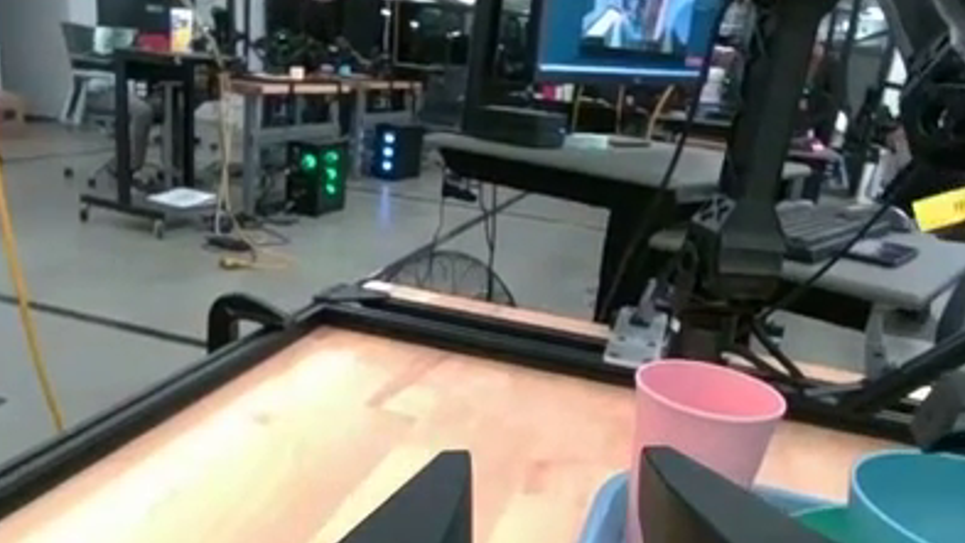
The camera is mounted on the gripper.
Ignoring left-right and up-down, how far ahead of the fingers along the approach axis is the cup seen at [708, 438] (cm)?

Approx. 27.9 centimeters.

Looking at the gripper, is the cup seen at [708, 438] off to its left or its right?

Right.

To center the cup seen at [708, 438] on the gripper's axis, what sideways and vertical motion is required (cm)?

Right: 11.1 centimeters; down: 13.9 centimeters.

